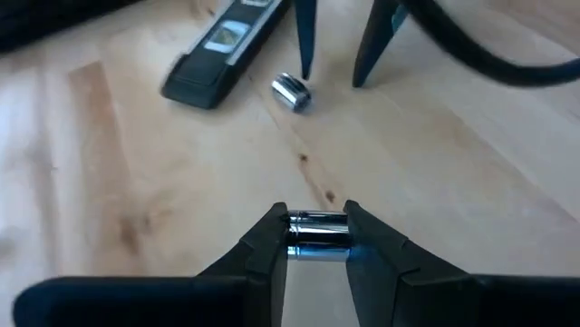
Seen from the camera, point (x=255, y=108) lies at a depth of 7.3 inches.
The camera sees point (x=35, y=227) at a depth of 6.3 inches.
Between point (x=355, y=162) and point (x=331, y=292), the one that comes first in depth is point (x=331, y=292).
The front-to-back separation from point (x=305, y=299) back to point (x=372, y=101) is 1.9 inches.
As far as I can tell, point (x=115, y=245) is 5.9 inches from the camera.
